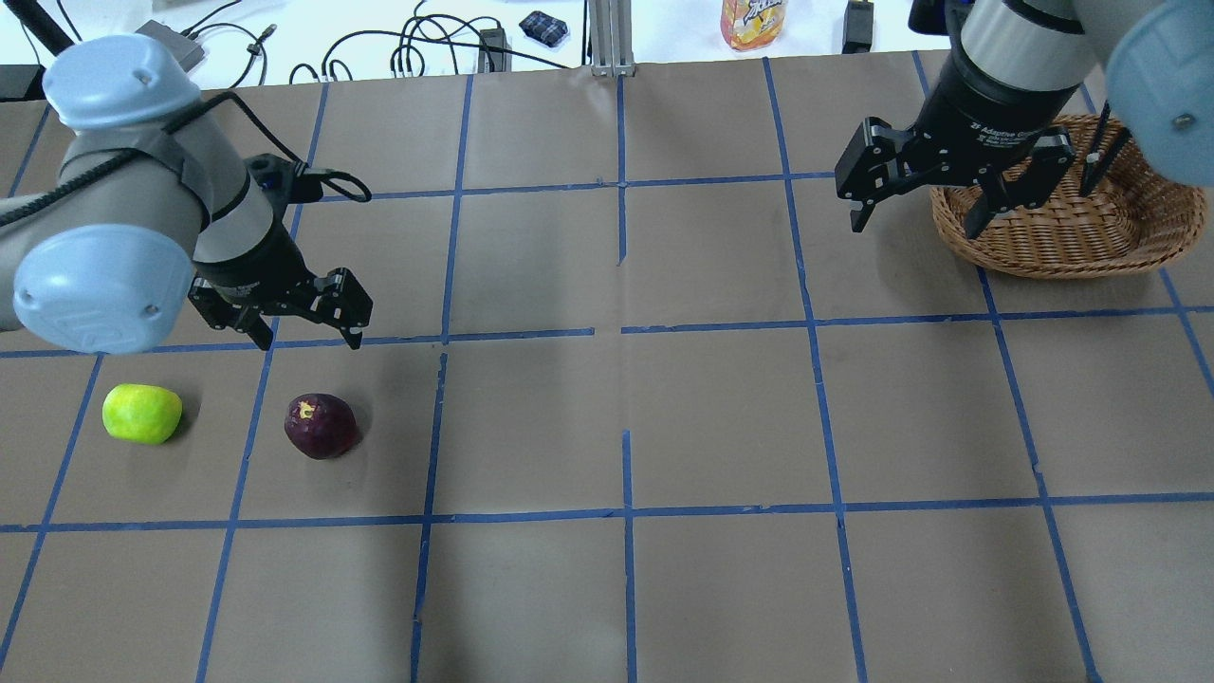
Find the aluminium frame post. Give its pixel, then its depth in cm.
(612, 53), 102.8 cm
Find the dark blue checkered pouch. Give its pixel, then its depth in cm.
(546, 29), 120.7 cm
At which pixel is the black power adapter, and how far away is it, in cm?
(858, 17), 116.1 cm
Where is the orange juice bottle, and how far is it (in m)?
(745, 25), 1.140 m
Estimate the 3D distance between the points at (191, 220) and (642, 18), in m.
1.03
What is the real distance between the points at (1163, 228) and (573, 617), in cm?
89.3
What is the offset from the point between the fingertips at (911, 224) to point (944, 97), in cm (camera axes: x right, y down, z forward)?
-4.0, -5.6, -13.1
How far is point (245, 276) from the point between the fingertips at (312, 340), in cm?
15.6
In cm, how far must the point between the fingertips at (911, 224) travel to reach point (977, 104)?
16.1
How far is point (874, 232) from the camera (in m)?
0.92
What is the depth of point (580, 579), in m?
0.76
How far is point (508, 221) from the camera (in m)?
0.96
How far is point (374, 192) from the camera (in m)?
0.99
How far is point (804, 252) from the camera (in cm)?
91.6
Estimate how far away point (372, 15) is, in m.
1.28
